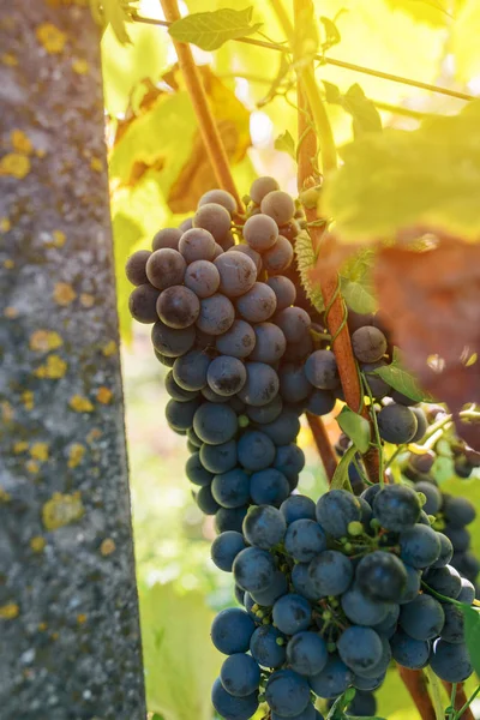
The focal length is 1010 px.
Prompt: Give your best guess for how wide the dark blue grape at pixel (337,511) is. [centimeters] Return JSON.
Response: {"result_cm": 1.6}

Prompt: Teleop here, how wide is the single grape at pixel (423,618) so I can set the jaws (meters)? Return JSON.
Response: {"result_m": 0.016}

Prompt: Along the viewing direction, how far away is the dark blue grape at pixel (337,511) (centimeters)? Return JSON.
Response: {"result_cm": 35.8}

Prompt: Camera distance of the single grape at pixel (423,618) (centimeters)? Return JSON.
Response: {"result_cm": 36.8}

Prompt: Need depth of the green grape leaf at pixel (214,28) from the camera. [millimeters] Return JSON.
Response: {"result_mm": 382}

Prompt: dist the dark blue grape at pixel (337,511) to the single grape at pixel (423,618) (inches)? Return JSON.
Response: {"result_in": 2.1}

